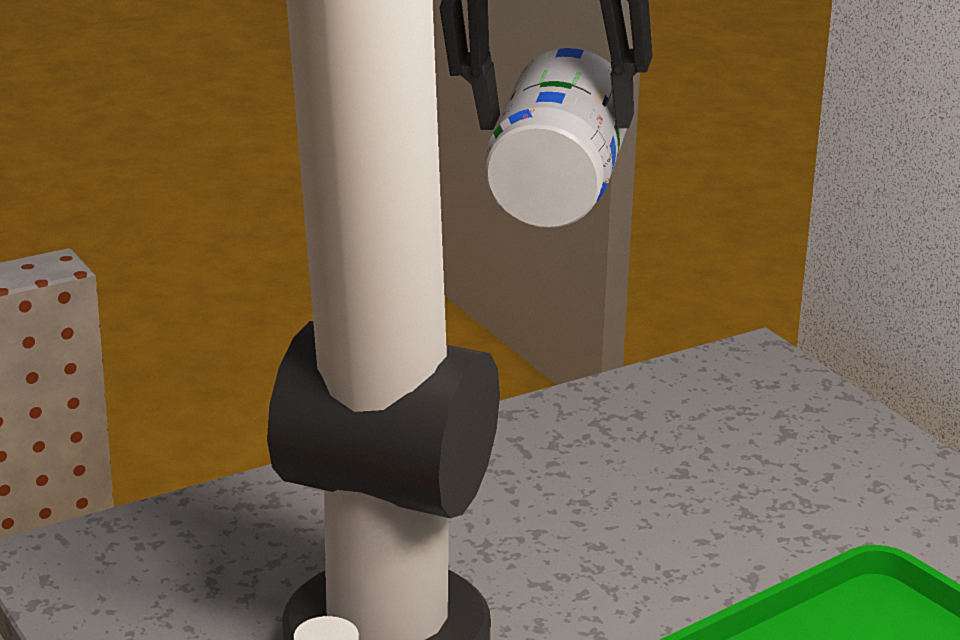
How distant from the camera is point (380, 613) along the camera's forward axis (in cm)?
115.1

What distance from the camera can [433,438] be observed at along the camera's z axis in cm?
107.3

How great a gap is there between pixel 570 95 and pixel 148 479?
1.991 m

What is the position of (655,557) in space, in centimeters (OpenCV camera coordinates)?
(11.6, 15.7, 131.3)

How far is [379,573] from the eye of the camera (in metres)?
1.138

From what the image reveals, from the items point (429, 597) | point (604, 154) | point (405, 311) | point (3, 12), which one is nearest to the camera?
point (405, 311)

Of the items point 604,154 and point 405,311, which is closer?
point 405,311

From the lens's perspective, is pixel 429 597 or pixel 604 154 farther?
pixel 604 154

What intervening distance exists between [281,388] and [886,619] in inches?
16.61

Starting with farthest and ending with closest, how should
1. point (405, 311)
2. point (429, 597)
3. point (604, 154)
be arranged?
1. point (604, 154)
2. point (429, 597)
3. point (405, 311)

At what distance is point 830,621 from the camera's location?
124.7 centimetres

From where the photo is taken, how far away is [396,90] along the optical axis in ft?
3.221

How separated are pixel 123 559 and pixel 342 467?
26.5cm

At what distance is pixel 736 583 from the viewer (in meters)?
1.288

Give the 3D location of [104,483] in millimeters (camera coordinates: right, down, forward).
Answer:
(-520, 226, 2754)

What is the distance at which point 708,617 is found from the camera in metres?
1.218

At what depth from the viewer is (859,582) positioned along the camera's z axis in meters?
1.286

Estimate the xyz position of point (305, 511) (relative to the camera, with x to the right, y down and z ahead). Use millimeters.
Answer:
(-119, 130, 1355)

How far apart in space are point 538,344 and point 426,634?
2326mm

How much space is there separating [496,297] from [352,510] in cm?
246.7

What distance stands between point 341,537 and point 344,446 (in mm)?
71

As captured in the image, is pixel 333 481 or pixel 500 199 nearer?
pixel 333 481

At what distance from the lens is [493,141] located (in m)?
1.315
